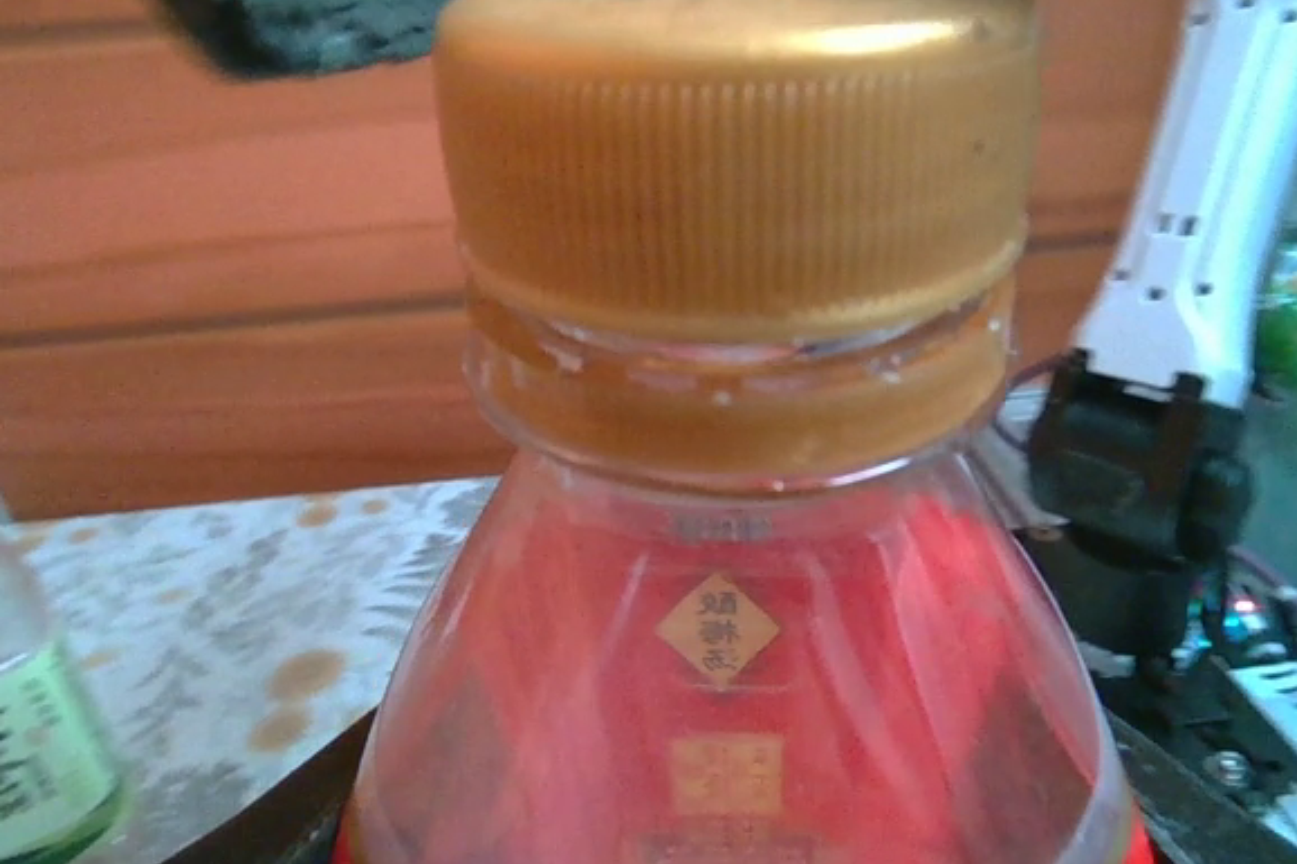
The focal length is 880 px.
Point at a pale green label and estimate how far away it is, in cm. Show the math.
Location: (57, 766)
Opposite edges: (60, 647), (60, 849)
Span in the image = 849 − 647 = 202 px
Real span ≈ 7.8 cm
Depth = focal length × real span / span in the image = 880 × 7.8 / 202 = 34.0 cm
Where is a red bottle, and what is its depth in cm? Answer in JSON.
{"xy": [741, 681], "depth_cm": 6.3}
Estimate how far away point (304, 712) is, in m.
0.441
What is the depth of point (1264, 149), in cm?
33.3
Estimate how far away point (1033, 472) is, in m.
0.394
